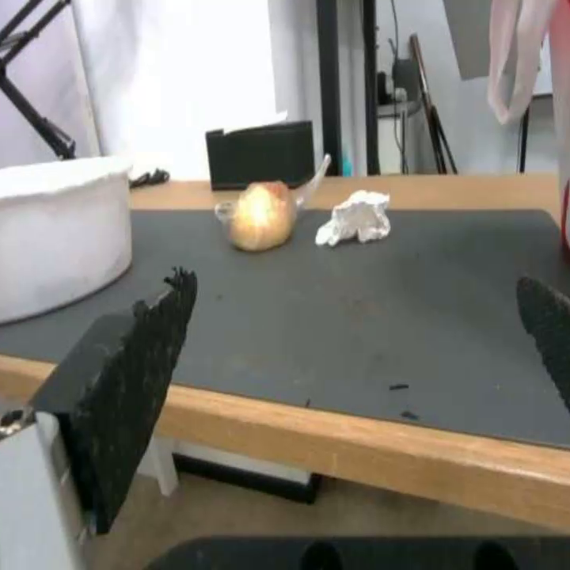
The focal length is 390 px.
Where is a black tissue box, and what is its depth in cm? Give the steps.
Pixel: (268, 153)
Edges: (209, 161), (312, 153)
Size in pixels = sqrt((312 - 209)^2 + (161 - 153)^2) = 103 px
Physical size ≈ 23.1 cm
Distance = focal length * physical size / size in pixels = 390 * 23.1 / 103 = 87.5 cm
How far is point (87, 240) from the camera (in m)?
0.38
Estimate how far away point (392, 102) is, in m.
2.09
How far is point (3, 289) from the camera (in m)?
0.35
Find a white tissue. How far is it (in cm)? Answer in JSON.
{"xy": [358, 216], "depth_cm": 47.2}
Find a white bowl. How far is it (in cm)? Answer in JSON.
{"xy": [39, 238], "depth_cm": 34.9}
